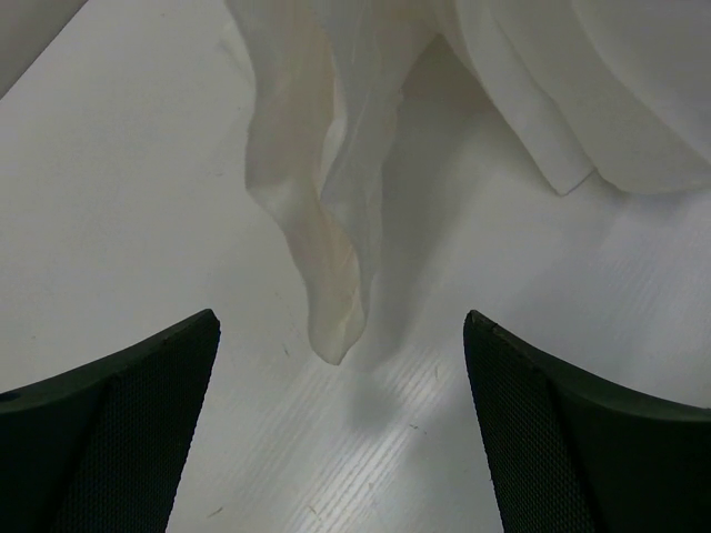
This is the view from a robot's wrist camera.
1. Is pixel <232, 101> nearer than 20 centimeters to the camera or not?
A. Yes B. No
B. No
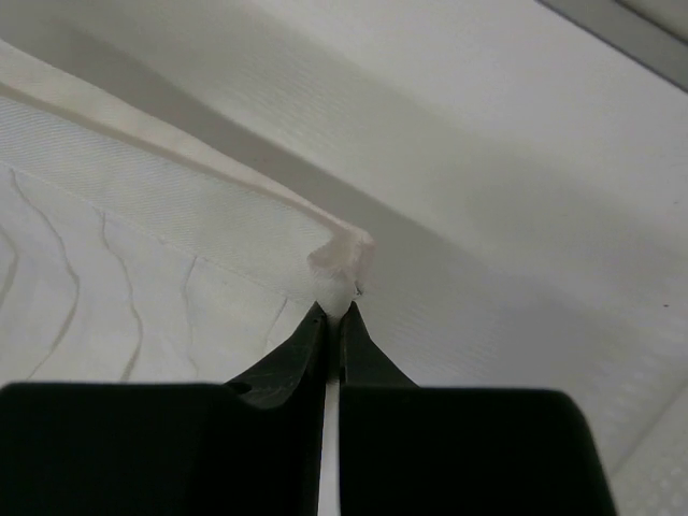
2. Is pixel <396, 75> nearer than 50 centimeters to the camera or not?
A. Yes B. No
A. Yes
